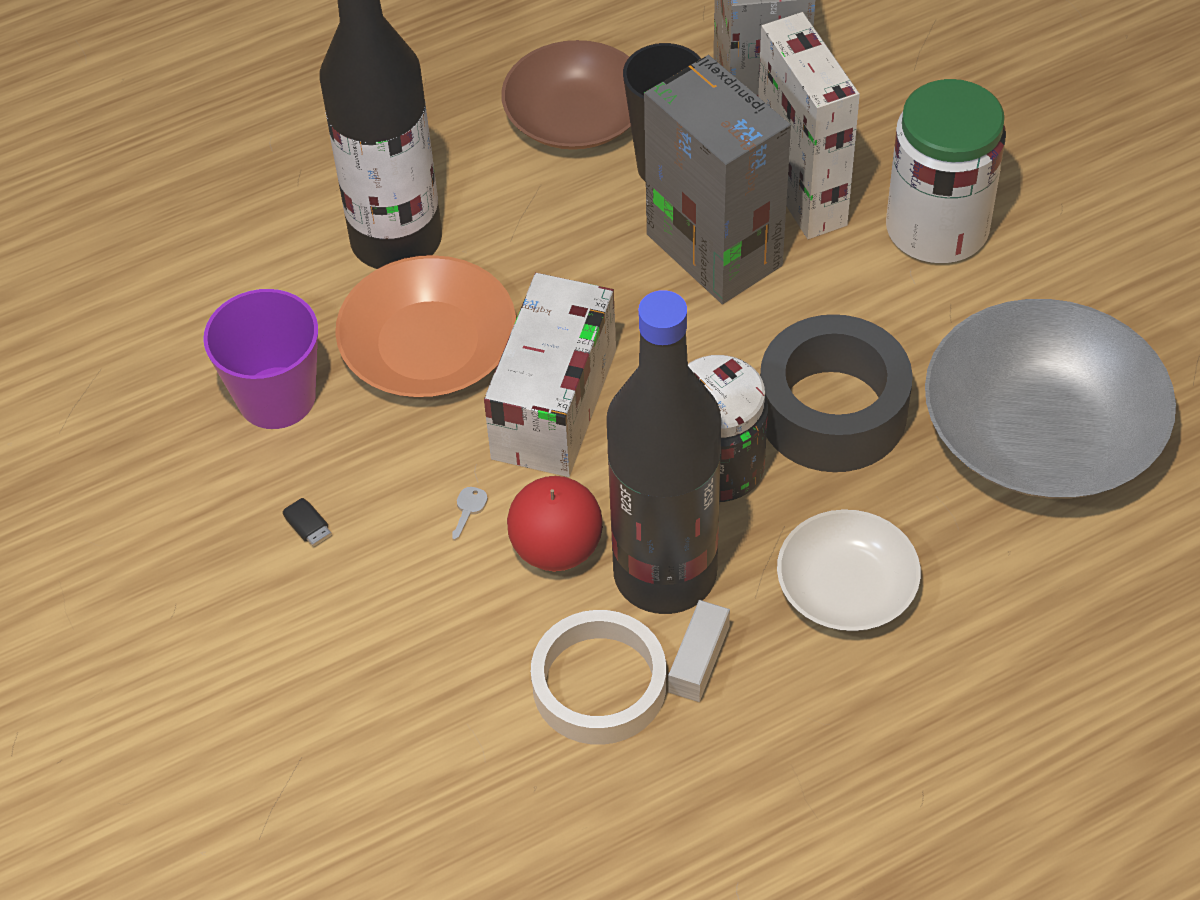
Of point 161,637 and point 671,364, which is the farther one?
point 161,637

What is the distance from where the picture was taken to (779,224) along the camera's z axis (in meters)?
1.72

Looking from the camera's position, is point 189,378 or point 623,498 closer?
point 623,498

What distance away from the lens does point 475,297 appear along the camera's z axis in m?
1.75

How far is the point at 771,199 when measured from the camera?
1690mm

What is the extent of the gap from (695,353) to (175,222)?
0.45 metres

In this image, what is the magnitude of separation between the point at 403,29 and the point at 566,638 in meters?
0.65

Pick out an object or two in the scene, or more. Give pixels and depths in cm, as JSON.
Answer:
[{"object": "plug", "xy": [307, 522], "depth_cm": 162.9}, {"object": "box", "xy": [551, 374], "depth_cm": 161.6}]

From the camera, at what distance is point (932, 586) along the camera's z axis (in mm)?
1592

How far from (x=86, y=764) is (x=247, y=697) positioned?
0.12m

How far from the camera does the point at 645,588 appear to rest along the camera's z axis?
156.2cm

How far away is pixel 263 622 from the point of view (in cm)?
159.1

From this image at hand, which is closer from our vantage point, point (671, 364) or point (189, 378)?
point (671, 364)

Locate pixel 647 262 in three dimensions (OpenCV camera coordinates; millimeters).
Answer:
(38, -151, 1777)

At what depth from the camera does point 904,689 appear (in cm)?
154.4

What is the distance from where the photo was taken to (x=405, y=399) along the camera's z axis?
5.589 ft

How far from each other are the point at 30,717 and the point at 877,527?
0.62 metres

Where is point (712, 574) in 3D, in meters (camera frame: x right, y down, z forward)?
(0.081, 0.089, 1.580)
